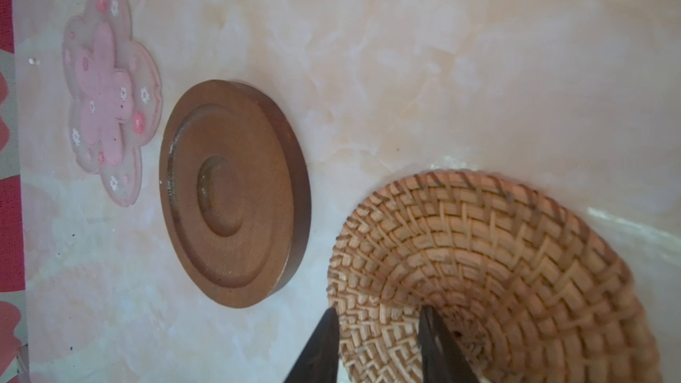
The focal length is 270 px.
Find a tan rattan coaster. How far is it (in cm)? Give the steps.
Location: (460, 242)
Endpoints: (328, 294), (634, 294)
Apparent span = 634 - 328 = 306 px
True span: about 10.2 cm
Depth = focal length * true span / apparent span = 270 * 10.2 / 306 = 9.0 cm
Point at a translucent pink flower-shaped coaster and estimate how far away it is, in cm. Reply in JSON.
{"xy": [111, 72], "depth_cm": 19.9}
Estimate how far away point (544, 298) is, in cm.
7.8
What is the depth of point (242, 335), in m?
0.156
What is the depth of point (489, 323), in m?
0.086
